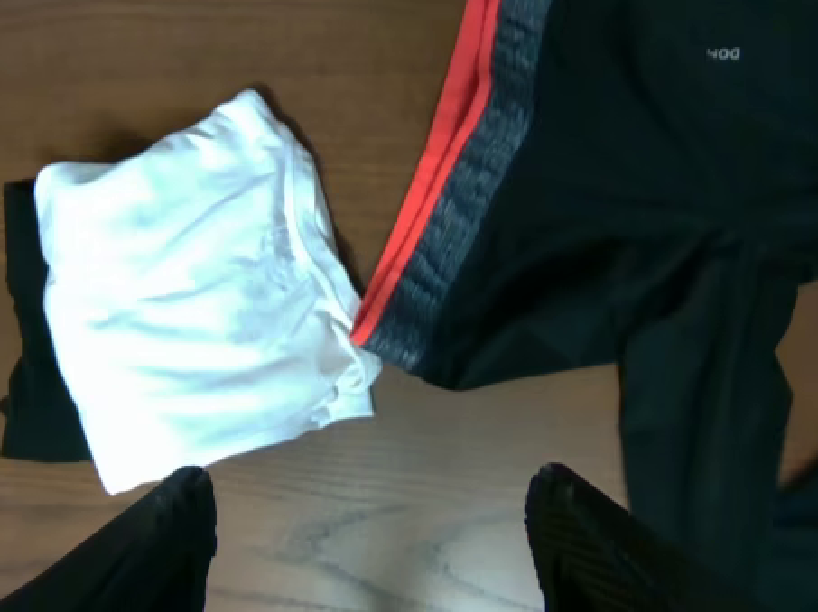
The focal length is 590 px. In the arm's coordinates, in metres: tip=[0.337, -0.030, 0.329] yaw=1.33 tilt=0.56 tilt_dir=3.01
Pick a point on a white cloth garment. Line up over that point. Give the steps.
White cloth garment: at (201, 302)
Spot straight below the gripper: (403, 377)
Gap right in the image ≈ -0.129 m
Gap up in the image ≈ 0.050 m
Image right, in the arm's axes = (cos(yaw), sin(yaw)) = (cos(1.33), sin(1.33)) = (0.238, 0.971)
Image up, in the arm's axes = (-sin(yaw), cos(yaw)) = (-0.971, 0.238)
Move = gap right × image right + gap up × image up = -0.129 × (0.238, 0.971) + 0.050 × (-0.971, 0.238) = (-0.079, -0.113) m
Goal = tip + move = (0.337, -0.030) + (-0.079, -0.113) = (0.258, -0.143) m
Distance to move = √((-0.079)² + (-0.113)²) = 0.138 m
Lined up before moving (within 0.02 m)? 0.138 ≥ 0.02, so no
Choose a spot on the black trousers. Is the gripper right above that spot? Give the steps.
Black trousers: at (683, 159)
Spot straight below the gripper: (403, 377)
Gap right in the image ≈ 0.202 m
Gap up in the image ≈ 0.158 m
Image right, in the arm's axes = (cos(yaw), sin(yaw)) = (cos(1.33), sin(1.33)) = (0.238, 0.971)
Image up, in the arm's axes = (-sin(yaw), cos(yaw)) = (-0.971, 0.238)
Move = gap right × image right + gap up × image up = 0.202 × (0.238, 0.971) + 0.158 × (-0.971, 0.238) = (-0.105, 0.234) m
Goal = tip + move = (0.337, -0.030) + (-0.105, 0.234) = (0.232, 0.204) m
Distance to move = √((-0.105)² + 0.234²) = 0.256 m
Lined up (within 0.02 m)? 0.256 ≥ 0.02, so no
